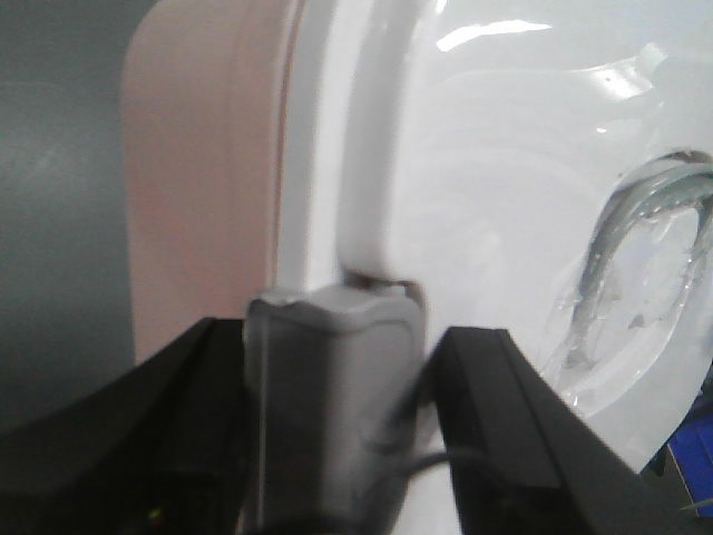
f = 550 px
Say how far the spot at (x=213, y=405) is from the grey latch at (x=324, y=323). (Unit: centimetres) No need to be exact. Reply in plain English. distance from the spot at (x=213, y=405) to the grey latch at (x=324, y=323) is roughly 2 cm
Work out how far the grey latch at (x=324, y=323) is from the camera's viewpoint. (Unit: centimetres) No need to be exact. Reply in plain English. The depth of the grey latch at (x=324, y=323) is 9 cm.
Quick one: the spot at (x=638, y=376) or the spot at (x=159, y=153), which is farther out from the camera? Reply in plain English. Comparing the spot at (x=638, y=376) and the spot at (x=159, y=153), the more distant object is the spot at (x=638, y=376).
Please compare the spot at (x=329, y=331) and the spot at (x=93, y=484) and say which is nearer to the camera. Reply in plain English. Comparing the spot at (x=329, y=331) and the spot at (x=93, y=484), the smaller distance from the camera belongs to the spot at (x=93, y=484).
